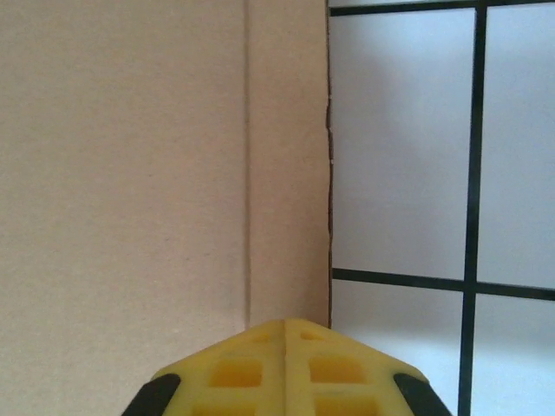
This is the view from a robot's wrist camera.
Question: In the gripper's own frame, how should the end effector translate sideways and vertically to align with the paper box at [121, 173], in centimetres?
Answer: left: 6.8 cm, then up: 2.2 cm

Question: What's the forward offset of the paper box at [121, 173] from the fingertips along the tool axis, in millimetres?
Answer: 68 mm

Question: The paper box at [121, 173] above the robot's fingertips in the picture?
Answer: yes

